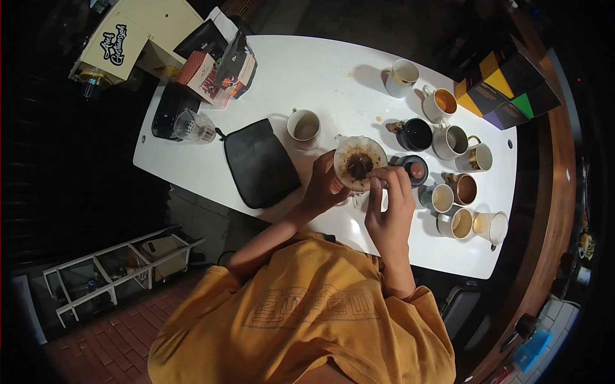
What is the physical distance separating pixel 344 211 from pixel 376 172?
24.4cm

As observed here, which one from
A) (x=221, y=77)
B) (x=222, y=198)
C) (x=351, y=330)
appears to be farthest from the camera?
(x=222, y=198)

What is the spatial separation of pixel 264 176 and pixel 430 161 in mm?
467

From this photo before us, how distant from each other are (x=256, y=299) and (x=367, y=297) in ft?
0.548

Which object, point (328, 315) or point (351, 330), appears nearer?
point (351, 330)

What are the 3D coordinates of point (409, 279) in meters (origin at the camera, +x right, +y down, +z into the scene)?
(0.203, 0.167, 0.304)

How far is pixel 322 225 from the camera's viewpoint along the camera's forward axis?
495 millimetres

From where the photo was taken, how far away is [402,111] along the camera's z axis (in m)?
0.459

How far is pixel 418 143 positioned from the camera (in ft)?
1.366

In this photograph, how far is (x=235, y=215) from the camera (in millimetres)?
1507

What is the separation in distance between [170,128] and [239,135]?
270 mm

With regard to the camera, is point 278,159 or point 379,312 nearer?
point 379,312

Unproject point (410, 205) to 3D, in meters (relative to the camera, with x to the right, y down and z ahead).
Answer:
(0.147, 0.019, 0.236)

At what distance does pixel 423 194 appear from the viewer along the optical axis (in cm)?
44.2

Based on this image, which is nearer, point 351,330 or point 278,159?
point 351,330

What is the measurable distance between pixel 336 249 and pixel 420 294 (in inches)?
8.16

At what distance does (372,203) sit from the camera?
25.8cm

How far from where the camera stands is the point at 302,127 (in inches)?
19.43

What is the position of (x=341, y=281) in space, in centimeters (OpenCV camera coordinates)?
(6.6, 15.1, 29.9)

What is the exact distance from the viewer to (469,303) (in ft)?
1.594

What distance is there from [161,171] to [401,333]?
2.672 ft

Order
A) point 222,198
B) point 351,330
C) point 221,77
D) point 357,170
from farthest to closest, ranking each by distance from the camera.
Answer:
point 222,198, point 221,77, point 357,170, point 351,330

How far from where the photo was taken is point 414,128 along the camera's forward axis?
41.8cm
